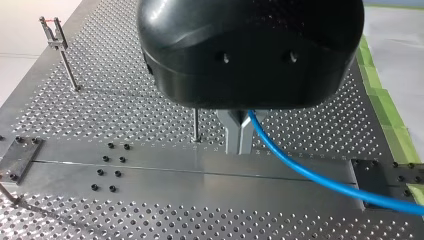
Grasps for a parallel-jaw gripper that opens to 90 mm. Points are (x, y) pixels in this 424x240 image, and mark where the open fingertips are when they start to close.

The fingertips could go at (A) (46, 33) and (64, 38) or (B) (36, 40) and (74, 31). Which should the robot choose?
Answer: B

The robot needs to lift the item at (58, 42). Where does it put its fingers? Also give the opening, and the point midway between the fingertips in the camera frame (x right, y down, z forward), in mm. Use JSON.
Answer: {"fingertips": [[41, 38], [69, 32]], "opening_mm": 51, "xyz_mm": [-308, -177, 592]}

